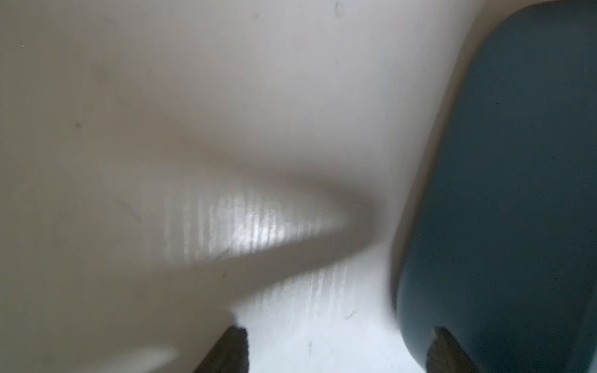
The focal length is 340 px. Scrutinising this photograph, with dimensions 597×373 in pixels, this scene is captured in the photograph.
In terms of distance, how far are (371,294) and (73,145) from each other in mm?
103

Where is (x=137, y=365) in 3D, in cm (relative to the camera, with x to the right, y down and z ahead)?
(-3.8, 4.0, 9.1)

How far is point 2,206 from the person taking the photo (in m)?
0.068

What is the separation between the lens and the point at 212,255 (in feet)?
0.301

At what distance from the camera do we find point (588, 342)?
7.6 cm

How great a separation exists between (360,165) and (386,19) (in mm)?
41

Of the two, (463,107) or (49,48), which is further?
(463,107)

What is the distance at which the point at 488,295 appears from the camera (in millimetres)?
98

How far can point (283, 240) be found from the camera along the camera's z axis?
10.1cm

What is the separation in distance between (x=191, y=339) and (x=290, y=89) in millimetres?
67

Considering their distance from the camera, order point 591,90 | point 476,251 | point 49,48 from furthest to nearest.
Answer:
point 476,251
point 591,90
point 49,48

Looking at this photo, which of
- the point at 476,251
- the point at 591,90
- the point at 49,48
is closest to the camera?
the point at 49,48

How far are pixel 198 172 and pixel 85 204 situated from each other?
2.2cm

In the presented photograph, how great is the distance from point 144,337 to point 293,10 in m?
0.082

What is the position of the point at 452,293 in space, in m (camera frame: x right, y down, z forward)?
(0.051, 0.033, 0.108)

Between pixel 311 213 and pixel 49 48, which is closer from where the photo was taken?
pixel 49 48

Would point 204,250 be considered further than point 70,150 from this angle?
Yes

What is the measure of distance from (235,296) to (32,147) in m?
0.057

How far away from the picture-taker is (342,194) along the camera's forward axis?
106 millimetres

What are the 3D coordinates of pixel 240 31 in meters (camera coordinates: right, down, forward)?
(-0.012, -0.032, 0.074)

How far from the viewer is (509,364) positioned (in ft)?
0.300

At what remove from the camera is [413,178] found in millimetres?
120

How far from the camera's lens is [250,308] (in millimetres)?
103
